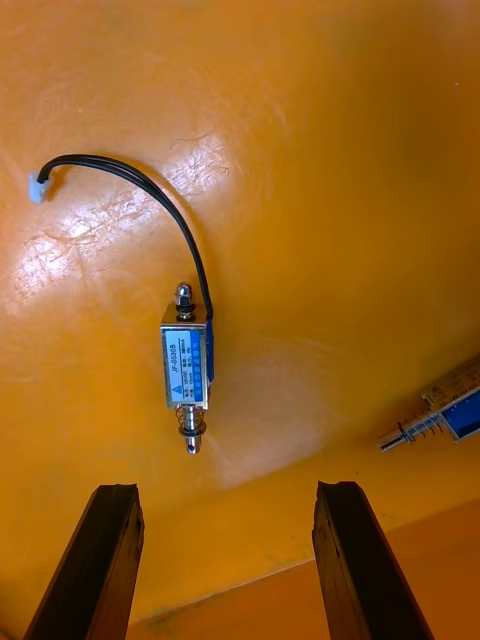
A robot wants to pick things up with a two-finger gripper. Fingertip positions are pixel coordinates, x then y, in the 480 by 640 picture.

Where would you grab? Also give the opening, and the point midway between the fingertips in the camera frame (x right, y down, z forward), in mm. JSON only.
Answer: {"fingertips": [[136, 365], [245, 367]], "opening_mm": 37, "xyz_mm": [-13, 19, 132]}

